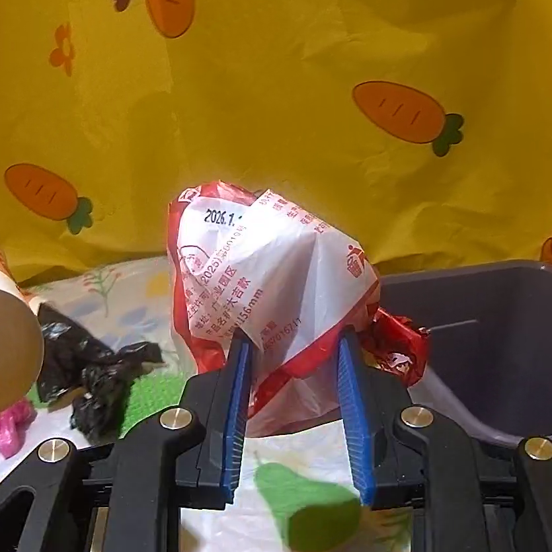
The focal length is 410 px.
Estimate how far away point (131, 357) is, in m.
0.358
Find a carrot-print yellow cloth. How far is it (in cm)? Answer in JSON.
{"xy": [547, 35], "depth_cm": 41.0}
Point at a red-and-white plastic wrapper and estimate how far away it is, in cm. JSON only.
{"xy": [256, 265], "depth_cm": 10.9}
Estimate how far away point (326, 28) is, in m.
0.510
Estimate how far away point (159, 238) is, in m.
0.574
